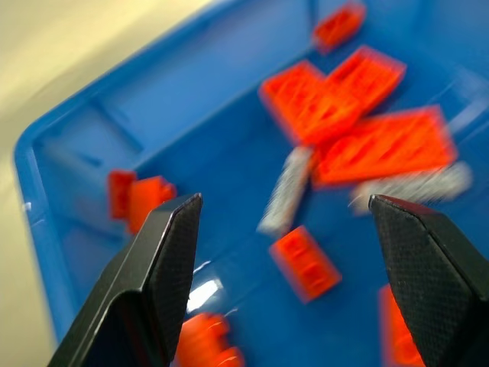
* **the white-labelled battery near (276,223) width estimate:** 1.5 cm
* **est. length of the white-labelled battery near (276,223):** 5.2 cm
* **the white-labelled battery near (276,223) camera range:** 15.2 cm
